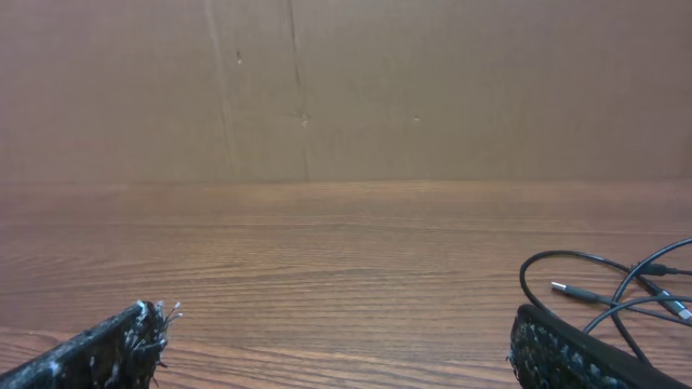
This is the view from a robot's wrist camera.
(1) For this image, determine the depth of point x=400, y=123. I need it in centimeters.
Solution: 58.9cm.
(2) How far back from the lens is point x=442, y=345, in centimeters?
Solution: 30.4cm.
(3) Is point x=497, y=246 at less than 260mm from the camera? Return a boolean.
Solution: False
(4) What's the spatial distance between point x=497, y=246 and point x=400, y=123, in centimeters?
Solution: 26.1cm.
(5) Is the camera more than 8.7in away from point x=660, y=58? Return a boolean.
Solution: True
